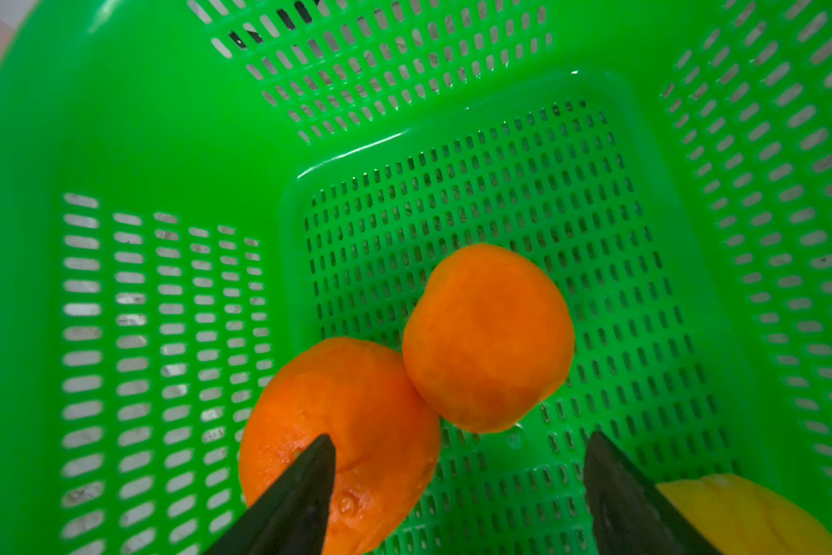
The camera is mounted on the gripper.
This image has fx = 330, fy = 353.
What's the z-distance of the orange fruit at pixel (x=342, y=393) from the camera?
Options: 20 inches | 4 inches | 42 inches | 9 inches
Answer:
4 inches
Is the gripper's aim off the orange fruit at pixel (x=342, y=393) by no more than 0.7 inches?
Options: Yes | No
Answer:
No
